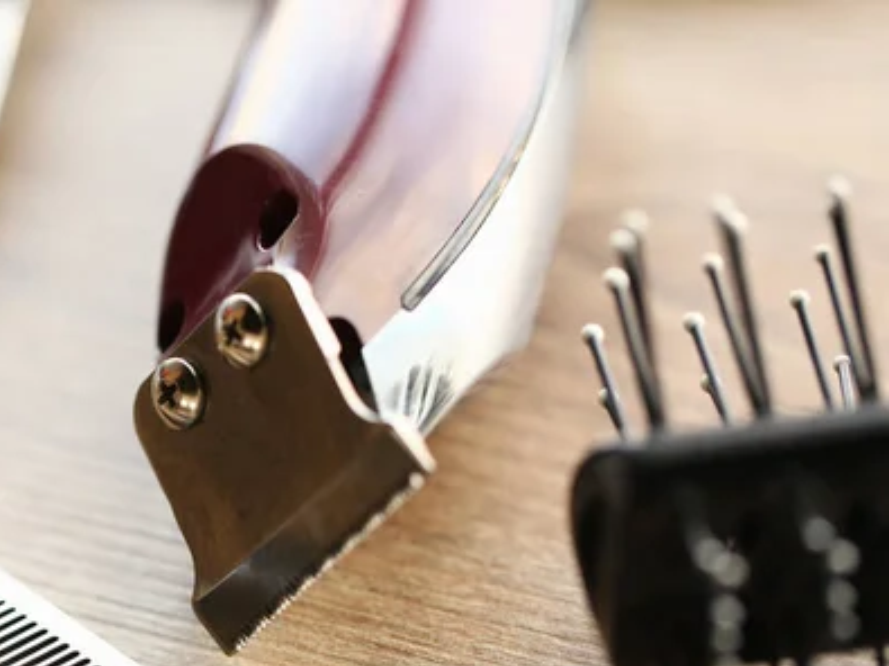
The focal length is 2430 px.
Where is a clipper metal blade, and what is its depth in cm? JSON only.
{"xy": [271, 453], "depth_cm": 25.1}
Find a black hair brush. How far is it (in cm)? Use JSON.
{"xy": [739, 507], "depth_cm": 22.9}
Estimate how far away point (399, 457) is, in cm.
23.6
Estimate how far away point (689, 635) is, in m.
0.24
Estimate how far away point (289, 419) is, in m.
0.25
